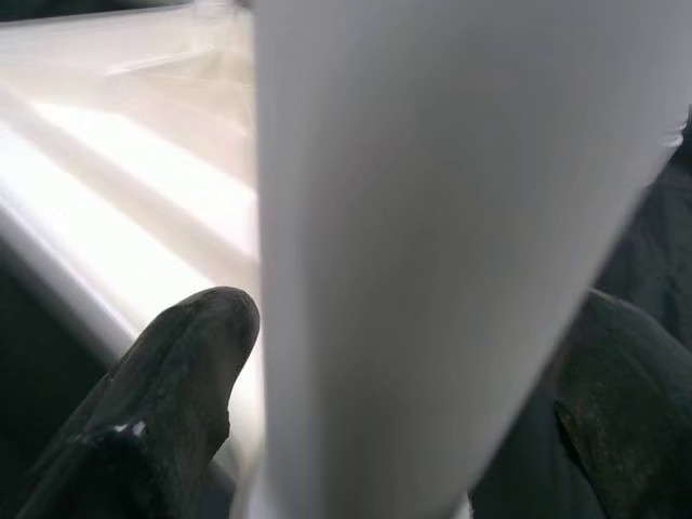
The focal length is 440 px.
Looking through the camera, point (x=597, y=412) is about 7.5 cm away.
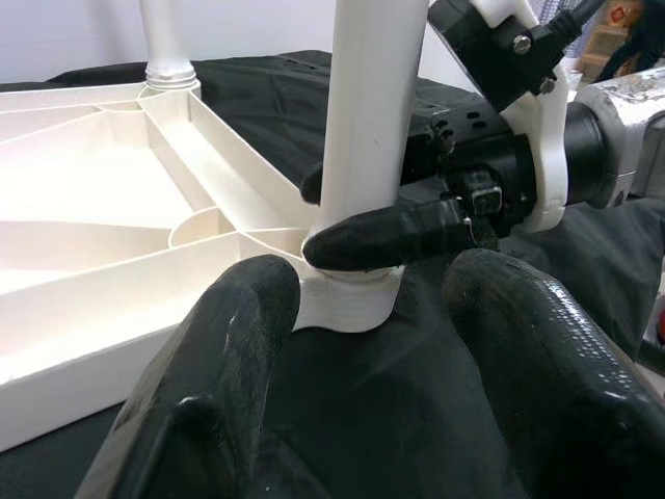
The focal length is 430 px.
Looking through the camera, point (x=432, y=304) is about 22.1 cm away.
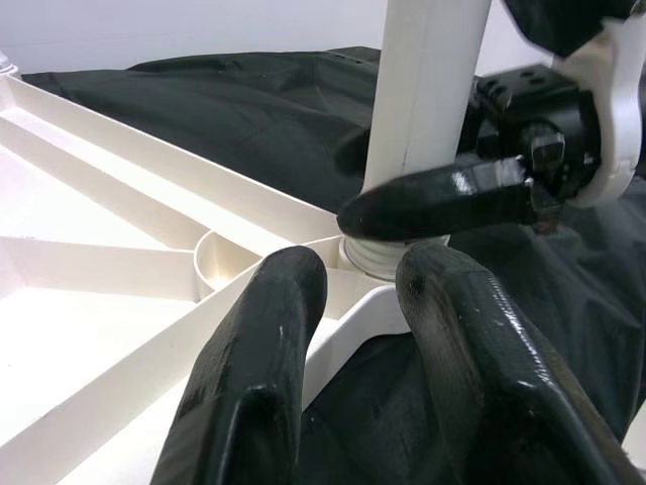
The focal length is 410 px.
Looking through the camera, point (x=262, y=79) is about 46.7 cm away.
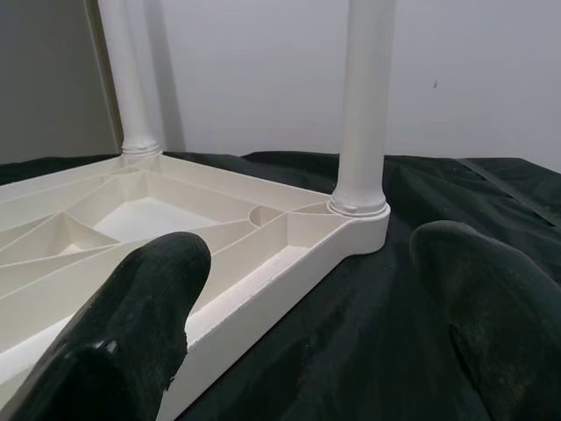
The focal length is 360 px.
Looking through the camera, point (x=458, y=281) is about 7.8 cm away.
